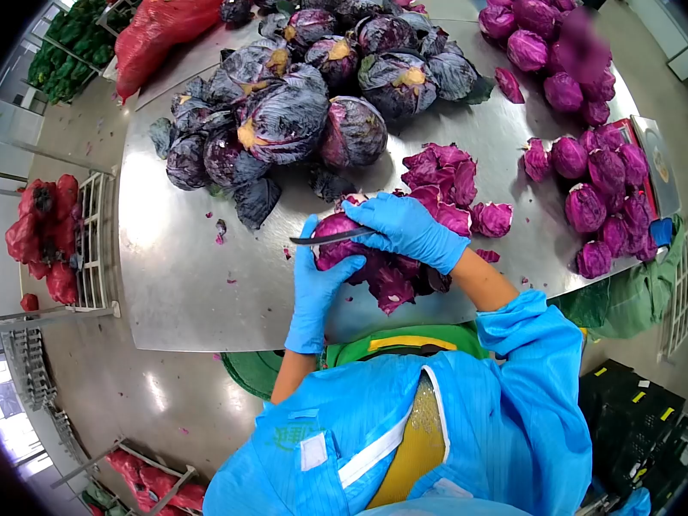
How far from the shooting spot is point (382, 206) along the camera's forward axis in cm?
33.0

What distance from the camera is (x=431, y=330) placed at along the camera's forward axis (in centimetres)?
43.5

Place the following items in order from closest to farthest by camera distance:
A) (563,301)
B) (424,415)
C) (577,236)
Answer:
(424,415) → (577,236) → (563,301)

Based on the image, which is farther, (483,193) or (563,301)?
(563,301)

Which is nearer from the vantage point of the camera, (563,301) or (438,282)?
(438,282)

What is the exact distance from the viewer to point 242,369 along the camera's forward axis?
725 mm

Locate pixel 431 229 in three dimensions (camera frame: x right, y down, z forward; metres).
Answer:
(0.114, -0.037, 0.333)

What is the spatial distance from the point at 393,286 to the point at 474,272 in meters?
0.17

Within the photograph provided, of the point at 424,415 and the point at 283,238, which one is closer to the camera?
the point at 424,415

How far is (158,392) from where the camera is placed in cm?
139.1

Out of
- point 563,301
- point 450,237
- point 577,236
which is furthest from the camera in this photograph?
point 563,301

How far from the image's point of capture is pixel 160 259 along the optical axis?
0.54 m

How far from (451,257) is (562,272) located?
0.36m

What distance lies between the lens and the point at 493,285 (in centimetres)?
30.9

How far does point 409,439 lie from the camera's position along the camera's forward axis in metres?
0.18

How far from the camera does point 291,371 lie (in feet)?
1.15

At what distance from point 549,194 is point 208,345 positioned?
841 mm

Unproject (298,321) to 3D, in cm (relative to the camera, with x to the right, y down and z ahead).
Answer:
(-6.4, 8.8, 36.0)

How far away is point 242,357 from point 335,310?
0.40 meters

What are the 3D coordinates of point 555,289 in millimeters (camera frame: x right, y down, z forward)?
(459, 72, 436)

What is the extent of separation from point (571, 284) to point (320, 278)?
0.55 metres

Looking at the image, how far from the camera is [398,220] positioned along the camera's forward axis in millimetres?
316

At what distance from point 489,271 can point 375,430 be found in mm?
250
